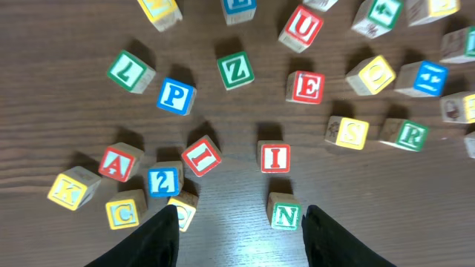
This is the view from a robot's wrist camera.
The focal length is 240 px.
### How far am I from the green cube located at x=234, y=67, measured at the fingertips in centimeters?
17.3 cm.

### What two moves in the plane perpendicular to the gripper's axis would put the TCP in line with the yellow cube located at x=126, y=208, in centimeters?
Left by 11.5 cm and down by 10.5 cm.

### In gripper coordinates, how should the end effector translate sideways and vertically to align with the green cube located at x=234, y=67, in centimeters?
Left by 0.4 cm and up by 2.7 cm.

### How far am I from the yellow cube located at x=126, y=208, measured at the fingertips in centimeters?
19.5 cm.

